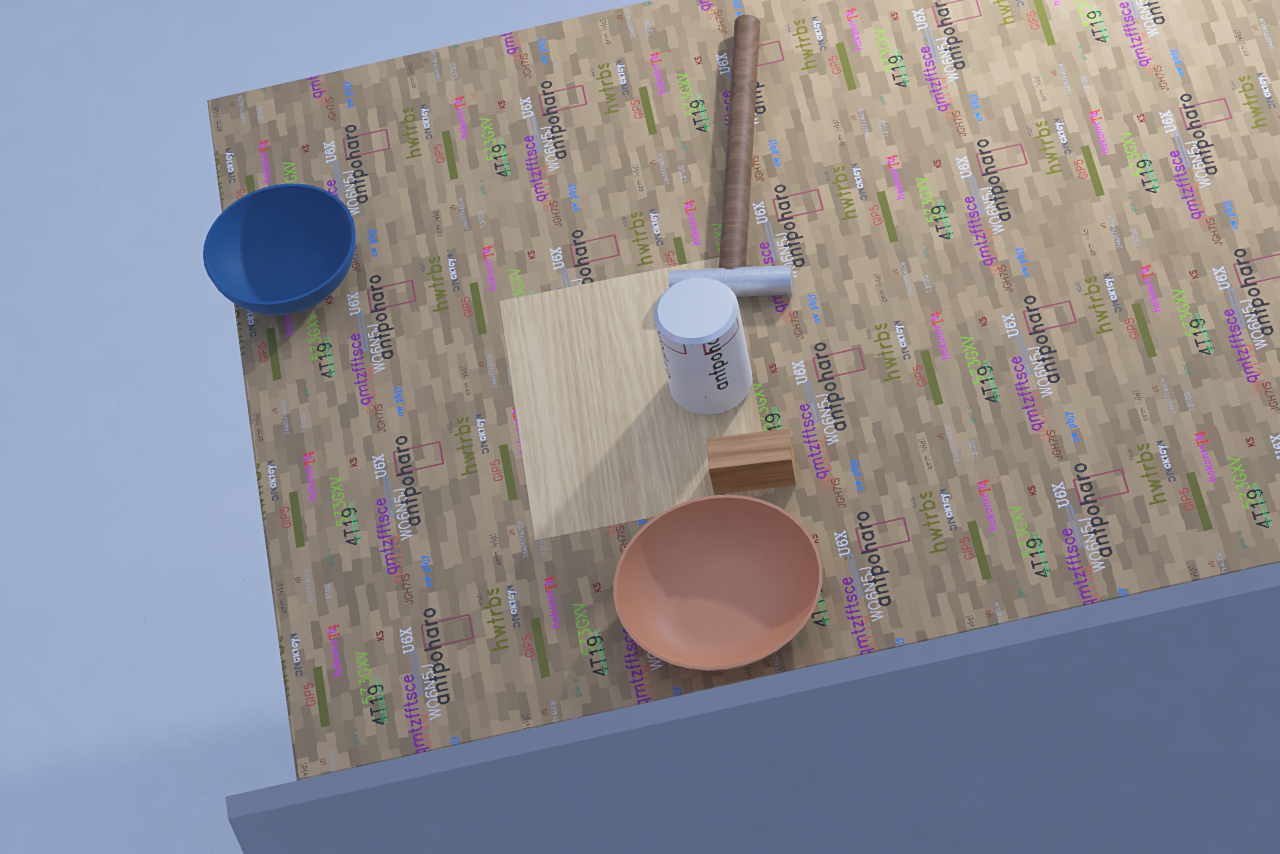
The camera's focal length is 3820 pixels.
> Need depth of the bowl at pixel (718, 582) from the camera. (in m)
3.26m.
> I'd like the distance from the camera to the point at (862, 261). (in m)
3.45m.
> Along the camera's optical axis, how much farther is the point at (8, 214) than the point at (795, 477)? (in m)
1.47m.
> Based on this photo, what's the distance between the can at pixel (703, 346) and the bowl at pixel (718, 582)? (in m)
0.20m.
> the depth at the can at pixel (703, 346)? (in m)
3.29m.
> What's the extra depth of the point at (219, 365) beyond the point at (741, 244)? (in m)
1.13m.
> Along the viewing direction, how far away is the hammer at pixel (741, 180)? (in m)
3.50m.
